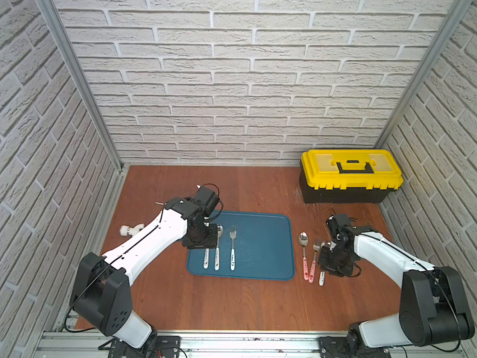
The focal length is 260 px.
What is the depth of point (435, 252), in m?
0.854
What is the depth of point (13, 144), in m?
0.649
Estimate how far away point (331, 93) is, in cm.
99.3
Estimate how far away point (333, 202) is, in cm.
109.7
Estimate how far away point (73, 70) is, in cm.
88.5
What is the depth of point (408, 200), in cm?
98.1
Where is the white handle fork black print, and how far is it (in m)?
(232, 233), 0.997 m
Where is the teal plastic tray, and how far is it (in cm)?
(264, 242), 97.8 cm
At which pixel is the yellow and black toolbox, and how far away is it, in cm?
(326, 176), 97.7 cm
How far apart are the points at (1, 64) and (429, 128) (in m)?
1.248
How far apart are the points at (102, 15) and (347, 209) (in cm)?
110.5
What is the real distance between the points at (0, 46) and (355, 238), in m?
0.961
